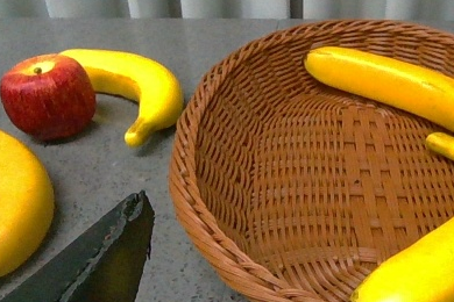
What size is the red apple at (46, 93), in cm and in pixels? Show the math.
Actual span ≈ 7.4 cm
Opposite edges: (32, 57), (63, 137)
Span in pixels = √((63 - 32)² + (137 - 57)²) = 86 px
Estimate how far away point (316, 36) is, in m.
0.439
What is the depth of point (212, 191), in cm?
28.4
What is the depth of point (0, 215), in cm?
27.9
